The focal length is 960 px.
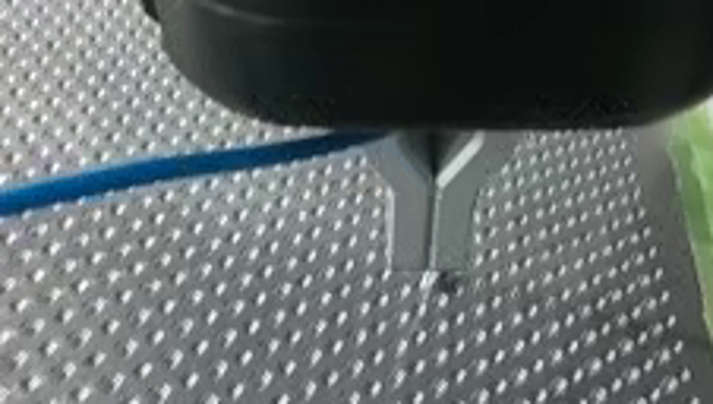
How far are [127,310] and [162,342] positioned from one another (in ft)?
0.078

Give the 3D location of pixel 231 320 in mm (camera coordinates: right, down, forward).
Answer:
(-57, 55, 442)

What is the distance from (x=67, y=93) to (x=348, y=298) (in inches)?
8.44

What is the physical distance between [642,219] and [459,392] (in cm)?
22.0

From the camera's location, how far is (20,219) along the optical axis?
1.513ft

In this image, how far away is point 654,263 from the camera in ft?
1.844

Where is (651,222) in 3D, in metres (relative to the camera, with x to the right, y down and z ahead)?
(0.184, 0.013, 0.597)

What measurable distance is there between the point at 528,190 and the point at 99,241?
265 millimetres

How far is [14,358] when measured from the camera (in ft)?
1.298

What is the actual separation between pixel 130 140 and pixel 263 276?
12.1 cm

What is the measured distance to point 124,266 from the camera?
0.453 meters

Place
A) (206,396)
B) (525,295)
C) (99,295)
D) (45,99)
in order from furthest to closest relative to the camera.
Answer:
(45,99), (525,295), (99,295), (206,396)

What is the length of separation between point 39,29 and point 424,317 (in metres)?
0.314

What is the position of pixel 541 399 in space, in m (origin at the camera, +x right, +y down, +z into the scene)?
(0.087, 0.093, 0.453)

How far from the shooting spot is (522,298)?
50.7 cm

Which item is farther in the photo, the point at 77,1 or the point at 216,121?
the point at 77,1

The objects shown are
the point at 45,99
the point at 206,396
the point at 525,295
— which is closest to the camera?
the point at 206,396

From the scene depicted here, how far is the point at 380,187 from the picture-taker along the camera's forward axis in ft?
1.823

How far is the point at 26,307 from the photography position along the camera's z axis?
1.373 feet

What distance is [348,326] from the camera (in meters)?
0.457

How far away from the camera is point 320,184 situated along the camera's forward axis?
0.545 m

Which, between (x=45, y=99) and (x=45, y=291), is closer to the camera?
(x=45, y=291)

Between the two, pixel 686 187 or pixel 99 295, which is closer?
pixel 99 295
